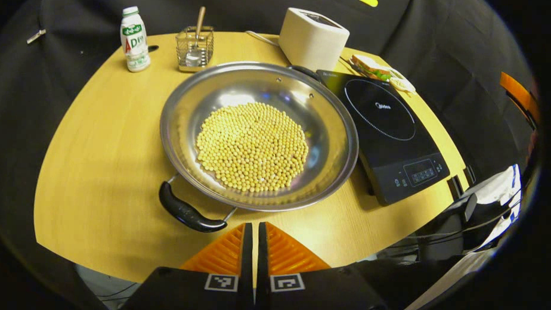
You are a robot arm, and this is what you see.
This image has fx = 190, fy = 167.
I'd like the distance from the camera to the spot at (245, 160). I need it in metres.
0.267

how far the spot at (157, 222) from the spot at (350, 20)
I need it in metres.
1.128

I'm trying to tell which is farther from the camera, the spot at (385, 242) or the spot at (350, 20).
spot at (350, 20)

